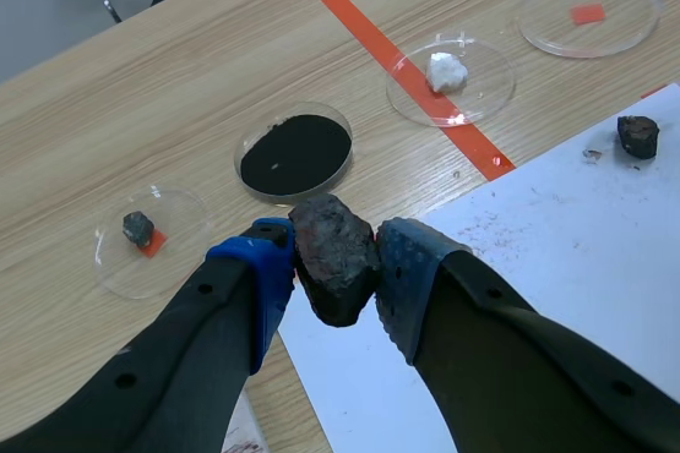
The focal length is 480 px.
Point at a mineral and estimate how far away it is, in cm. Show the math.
Position in the image: (331, 251)
Endpoints: (327, 193), (347, 325)
Apparent size = √((347 - 327)² + (325 - 193)²) = 134 px
Real size ≈ 3.4 cm
Depth = focal length × real size / apparent size = 480 × 3.4 / 134 = 12.2 cm
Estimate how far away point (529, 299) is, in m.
0.26
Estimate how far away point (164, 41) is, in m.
0.47
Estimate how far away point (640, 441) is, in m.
0.06
